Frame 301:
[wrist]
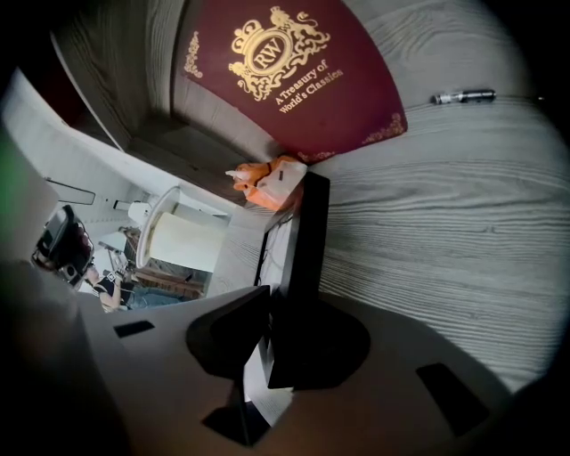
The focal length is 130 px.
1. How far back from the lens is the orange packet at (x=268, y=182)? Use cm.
Roughly 18.1 centimetres
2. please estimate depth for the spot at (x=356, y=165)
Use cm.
Roughly 14.0 centimetres
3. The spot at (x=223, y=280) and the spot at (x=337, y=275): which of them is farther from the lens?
The spot at (x=223, y=280)
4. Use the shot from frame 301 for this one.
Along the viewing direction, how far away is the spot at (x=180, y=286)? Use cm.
Roughly 221.2 centimetres
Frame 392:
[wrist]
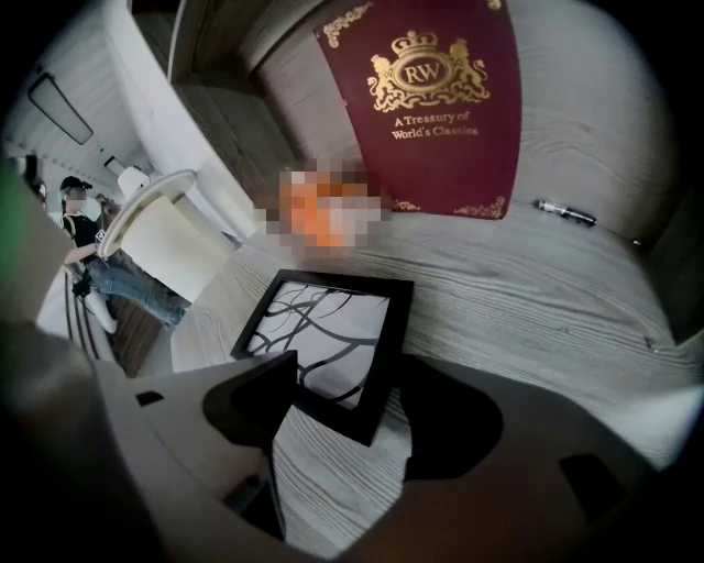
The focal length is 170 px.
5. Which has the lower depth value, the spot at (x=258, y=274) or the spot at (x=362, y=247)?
The spot at (x=362, y=247)
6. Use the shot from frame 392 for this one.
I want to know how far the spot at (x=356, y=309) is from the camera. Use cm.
Roughly 13.5 centimetres
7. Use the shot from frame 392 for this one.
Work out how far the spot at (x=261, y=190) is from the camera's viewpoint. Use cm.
Roughly 27.1 centimetres
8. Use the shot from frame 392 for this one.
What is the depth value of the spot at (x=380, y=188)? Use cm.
Roughly 18.8 centimetres
